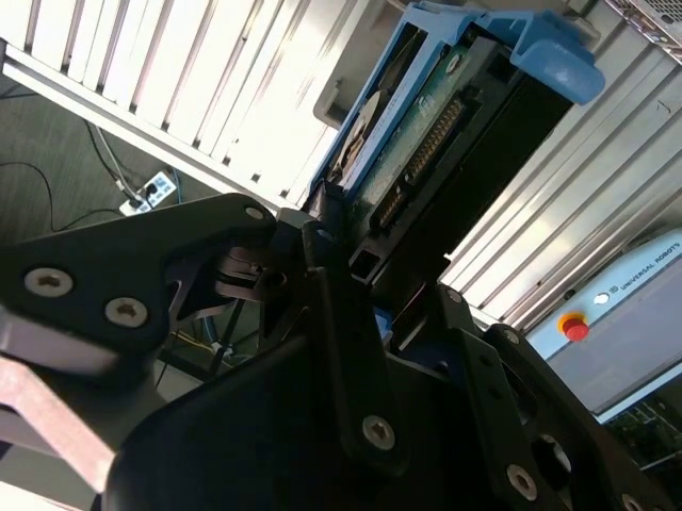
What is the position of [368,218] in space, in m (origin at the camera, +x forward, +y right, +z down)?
(0.128, 0.009, -0.010)

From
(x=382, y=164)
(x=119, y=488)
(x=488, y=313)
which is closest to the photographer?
(x=119, y=488)

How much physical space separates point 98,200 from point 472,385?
1680mm

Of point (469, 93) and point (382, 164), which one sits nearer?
point (469, 93)

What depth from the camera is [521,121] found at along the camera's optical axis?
0.104 meters

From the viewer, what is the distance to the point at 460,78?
11.0 centimetres

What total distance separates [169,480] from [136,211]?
160.3 centimetres

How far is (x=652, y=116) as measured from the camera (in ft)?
1.503

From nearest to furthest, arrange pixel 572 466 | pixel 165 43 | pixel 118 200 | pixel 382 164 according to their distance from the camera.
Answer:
pixel 572 466 < pixel 382 164 < pixel 165 43 < pixel 118 200

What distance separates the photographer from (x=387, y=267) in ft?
0.413

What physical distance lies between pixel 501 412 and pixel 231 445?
5.2 cm

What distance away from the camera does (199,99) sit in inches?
18.86

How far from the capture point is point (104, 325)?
65 millimetres

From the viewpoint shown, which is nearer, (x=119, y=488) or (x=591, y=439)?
(x=119, y=488)

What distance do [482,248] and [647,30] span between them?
0.280 metres

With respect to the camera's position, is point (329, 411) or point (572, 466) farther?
point (572, 466)

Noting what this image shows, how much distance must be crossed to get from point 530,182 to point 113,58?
1.635 ft

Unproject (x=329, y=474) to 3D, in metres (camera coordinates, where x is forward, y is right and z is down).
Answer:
(0.062, -0.001, 0.032)

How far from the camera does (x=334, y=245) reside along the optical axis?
115mm

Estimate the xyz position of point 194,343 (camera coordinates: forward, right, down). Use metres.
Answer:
(1.686, -0.577, 0.359)

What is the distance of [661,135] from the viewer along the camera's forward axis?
0.468 m

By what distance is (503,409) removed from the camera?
8.4 cm
